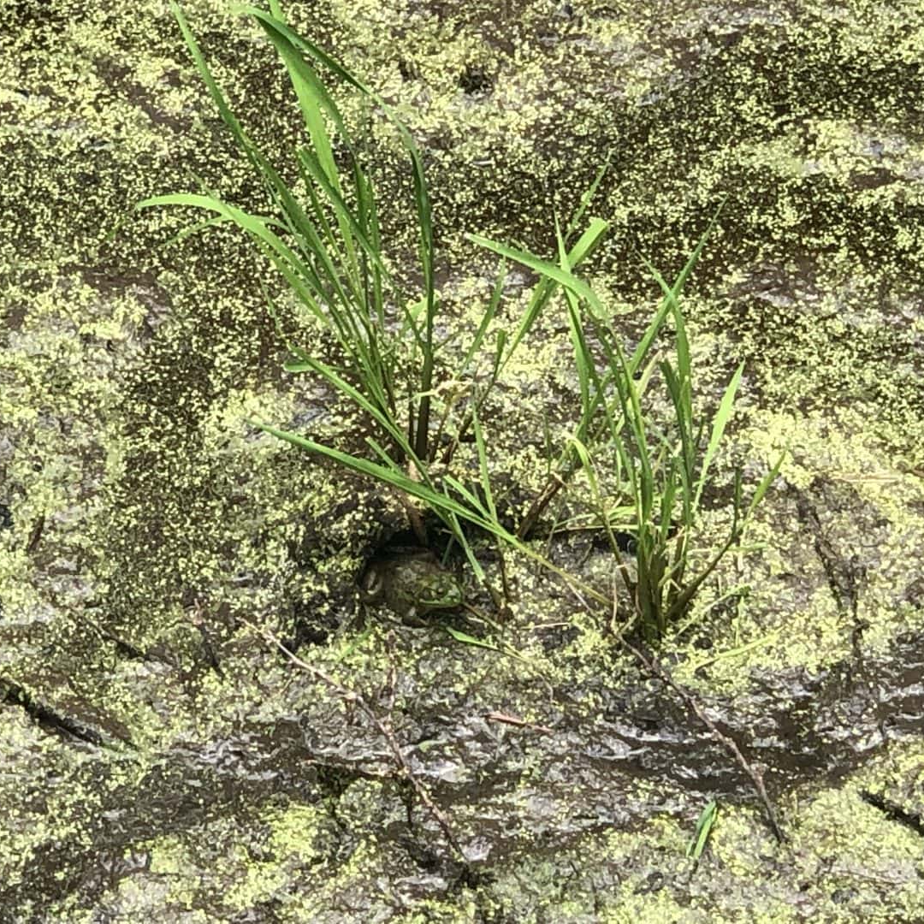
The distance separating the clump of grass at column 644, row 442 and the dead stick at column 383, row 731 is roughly twenty-eight centimetres.
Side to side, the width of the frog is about six centimetres.
